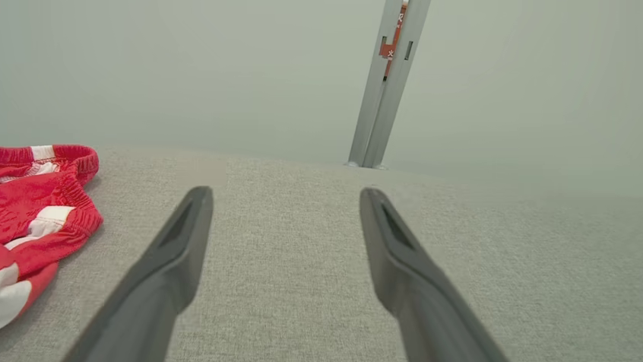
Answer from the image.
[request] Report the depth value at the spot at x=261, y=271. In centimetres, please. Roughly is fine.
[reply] Around 28 cm
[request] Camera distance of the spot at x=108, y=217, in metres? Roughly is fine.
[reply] Around 0.30 m
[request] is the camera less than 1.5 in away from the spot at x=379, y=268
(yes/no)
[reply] No
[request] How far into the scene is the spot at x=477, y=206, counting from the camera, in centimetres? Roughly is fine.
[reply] Around 44 cm
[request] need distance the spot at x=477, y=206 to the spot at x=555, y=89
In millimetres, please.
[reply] Around 503 mm
